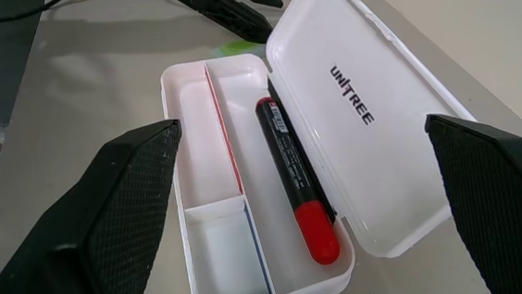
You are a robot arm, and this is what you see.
Find a marker and give the pixel. Don't guess: give "None" if it isn't shown. -> (294, 179)
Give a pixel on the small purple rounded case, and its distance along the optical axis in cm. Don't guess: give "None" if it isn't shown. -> None
I want to know how far the case near (264, 185) is from the camera. Don't guess: give "None" if it isn't shown. -> 23.2 cm
